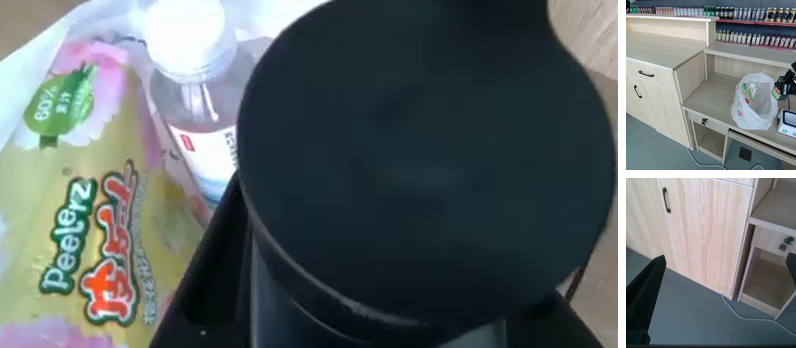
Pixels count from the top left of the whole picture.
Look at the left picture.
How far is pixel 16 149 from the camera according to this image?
0.691 ft

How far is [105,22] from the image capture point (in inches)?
8.95

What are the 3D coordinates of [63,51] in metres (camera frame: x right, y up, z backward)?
(-0.116, 0.058, -0.228)

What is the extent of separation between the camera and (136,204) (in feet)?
0.815

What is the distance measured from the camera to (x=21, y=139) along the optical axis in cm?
21.3

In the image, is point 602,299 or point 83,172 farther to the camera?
point 602,299

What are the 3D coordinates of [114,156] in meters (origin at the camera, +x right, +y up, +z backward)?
(-0.093, 0.009, -0.230)

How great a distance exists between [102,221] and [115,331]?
2.06 inches

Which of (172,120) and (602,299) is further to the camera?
(602,299)

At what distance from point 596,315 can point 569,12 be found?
22.6 cm

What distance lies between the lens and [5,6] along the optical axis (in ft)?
1.506

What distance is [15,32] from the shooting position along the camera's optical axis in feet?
1.460

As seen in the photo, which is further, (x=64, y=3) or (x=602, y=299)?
(x=64, y=3)

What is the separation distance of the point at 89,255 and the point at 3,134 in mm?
66

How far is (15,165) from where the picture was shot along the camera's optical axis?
0.208 meters

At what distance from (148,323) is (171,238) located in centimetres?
5.6

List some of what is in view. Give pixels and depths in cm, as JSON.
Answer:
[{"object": "pouch", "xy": [50, 275], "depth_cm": 20.1}, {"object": "bottle", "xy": [191, 66], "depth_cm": 21.2}]

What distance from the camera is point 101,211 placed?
0.219m
